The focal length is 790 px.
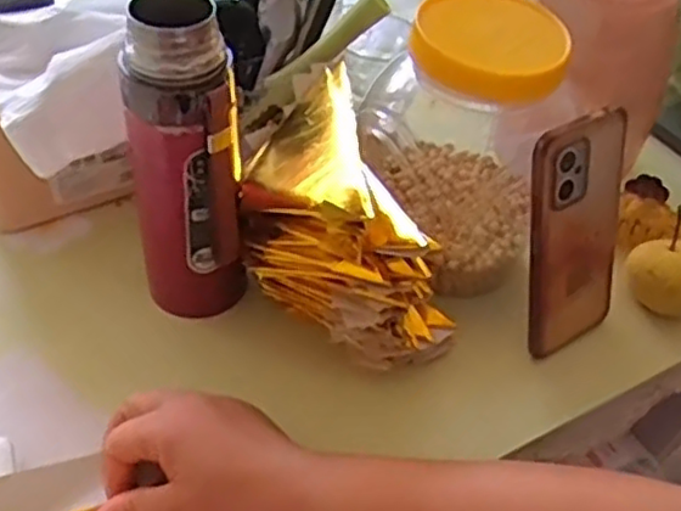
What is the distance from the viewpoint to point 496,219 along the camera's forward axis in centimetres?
57.5

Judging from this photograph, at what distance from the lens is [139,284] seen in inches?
22.07

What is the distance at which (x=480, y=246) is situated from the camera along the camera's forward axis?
1.808 feet

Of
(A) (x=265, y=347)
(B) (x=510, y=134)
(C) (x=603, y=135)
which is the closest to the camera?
(C) (x=603, y=135)

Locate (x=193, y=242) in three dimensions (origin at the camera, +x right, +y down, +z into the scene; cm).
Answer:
(-9.2, -0.8, 49.9)

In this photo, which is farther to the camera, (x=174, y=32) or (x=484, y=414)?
(x=484, y=414)

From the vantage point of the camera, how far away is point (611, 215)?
1.649 feet

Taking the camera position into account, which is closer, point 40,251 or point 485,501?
point 485,501

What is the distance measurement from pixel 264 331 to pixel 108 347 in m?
0.106

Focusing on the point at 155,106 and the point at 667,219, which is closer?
the point at 155,106

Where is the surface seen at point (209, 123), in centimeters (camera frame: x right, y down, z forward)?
(-7.2, -7.3, 43.7)

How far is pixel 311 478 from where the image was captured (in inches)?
15.44

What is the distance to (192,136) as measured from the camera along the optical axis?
44.1cm

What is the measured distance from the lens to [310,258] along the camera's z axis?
467 millimetres

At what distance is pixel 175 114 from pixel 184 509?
21.3cm

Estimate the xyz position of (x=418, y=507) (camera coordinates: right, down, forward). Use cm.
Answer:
(3.7, 12.0, 37.5)

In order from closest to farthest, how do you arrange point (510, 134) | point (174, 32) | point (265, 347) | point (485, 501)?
point (485, 501) < point (174, 32) < point (265, 347) < point (510, 134)

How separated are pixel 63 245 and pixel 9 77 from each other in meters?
0.123

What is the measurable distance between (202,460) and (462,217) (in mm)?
257

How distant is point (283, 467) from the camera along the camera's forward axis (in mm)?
397

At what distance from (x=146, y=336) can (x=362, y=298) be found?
0.173 m

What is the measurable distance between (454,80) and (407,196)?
0.412 feet

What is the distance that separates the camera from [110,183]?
602 mm
